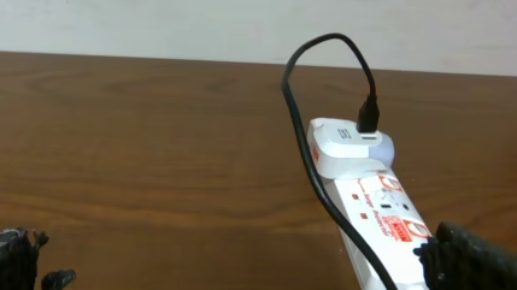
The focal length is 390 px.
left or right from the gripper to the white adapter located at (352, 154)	Right.
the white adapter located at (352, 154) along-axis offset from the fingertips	219 mm.
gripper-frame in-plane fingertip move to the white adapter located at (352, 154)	Right 107 mm, down 92 mm.
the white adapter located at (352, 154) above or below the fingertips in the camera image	Above.
